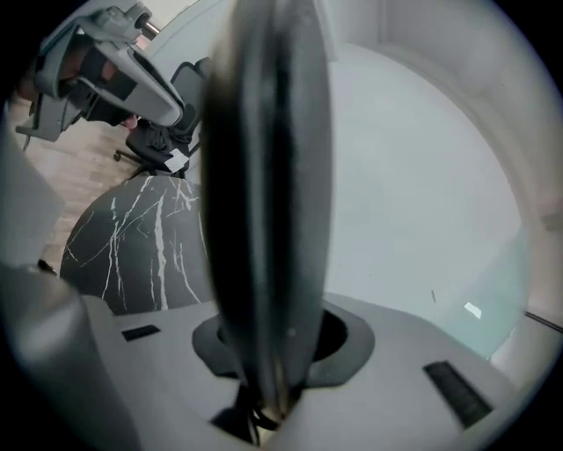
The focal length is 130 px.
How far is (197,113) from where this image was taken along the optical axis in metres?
0.86

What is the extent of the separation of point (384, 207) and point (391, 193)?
0.276 feet

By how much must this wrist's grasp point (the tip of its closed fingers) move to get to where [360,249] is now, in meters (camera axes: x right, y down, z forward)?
(0.372, 0.074, 0.481)

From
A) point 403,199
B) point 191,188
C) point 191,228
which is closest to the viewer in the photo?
point 191,228

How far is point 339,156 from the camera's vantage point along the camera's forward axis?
0.66 m

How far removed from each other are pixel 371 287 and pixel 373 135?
32.29 inches

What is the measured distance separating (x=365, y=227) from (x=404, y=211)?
0.22 m

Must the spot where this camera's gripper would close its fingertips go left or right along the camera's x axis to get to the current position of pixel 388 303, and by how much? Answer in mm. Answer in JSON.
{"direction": "right", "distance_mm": 518}

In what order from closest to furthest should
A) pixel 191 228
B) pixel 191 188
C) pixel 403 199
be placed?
pixel 191 228
pixel 191 188
pixel 403 199

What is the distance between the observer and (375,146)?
23.17 inches

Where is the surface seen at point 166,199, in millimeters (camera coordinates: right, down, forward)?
(-373, -75, 336)

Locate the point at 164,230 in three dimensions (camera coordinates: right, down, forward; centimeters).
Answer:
(-32.9, 1.9, 29.3)

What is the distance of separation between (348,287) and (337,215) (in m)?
0.36

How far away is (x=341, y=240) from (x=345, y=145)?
524mm

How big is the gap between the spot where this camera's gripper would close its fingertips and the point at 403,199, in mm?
746

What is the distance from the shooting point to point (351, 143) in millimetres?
638

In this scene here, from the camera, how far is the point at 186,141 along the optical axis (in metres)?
0.92

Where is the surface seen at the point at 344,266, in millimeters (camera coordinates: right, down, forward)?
(293, 211, 604)

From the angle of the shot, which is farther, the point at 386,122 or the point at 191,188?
the point at 386,122

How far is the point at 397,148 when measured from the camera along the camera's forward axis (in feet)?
1.77

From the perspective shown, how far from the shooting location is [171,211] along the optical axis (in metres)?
0.34

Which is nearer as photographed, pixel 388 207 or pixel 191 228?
pixel 191 228

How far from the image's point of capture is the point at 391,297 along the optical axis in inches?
19.61

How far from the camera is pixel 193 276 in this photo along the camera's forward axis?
1.015 feet

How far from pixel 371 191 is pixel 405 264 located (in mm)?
397

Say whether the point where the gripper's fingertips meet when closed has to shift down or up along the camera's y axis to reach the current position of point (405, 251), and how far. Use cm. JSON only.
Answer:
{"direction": "down", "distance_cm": 8.2}

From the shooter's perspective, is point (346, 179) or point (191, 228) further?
point (346, 179)
